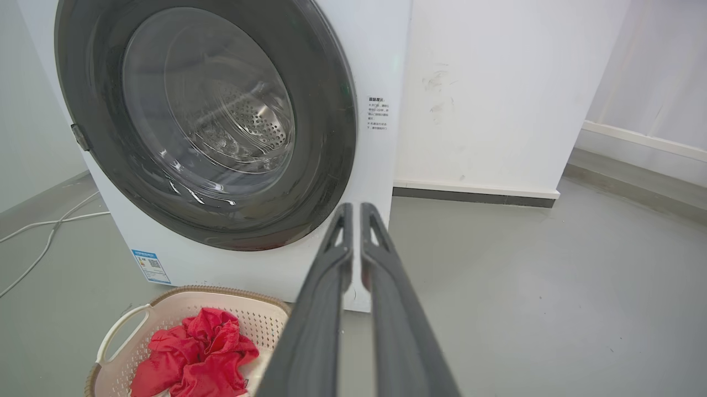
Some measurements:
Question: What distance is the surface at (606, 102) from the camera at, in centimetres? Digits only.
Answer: 120

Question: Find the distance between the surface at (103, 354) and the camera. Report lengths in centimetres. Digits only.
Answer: 42

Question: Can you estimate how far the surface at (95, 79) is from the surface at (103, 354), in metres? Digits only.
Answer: 0.44

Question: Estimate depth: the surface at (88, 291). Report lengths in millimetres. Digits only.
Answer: 726

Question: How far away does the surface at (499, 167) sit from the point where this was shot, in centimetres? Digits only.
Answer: 103

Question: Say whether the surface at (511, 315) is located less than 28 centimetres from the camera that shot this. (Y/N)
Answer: N

